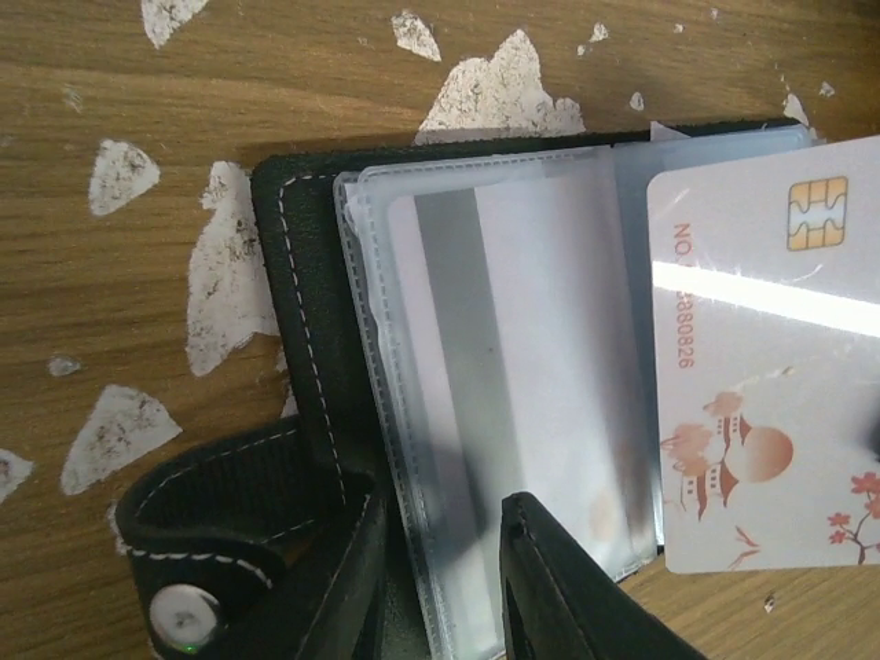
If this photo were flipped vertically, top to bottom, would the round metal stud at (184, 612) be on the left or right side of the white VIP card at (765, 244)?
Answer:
left
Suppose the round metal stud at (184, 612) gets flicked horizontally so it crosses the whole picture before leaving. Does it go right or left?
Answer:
right
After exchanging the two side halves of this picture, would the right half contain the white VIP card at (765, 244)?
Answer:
no
